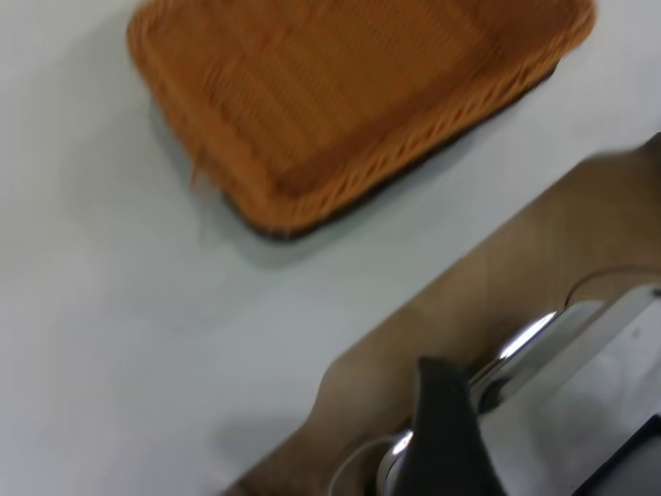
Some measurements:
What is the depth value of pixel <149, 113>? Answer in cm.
About 56.6 centimetres.
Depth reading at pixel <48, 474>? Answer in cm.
I'd estimate 50.3 centimetres.
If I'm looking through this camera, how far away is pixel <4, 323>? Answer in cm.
Roughly 52.1 centimetres.
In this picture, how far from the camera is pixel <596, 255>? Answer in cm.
Estimated at 157.7 centimetres.
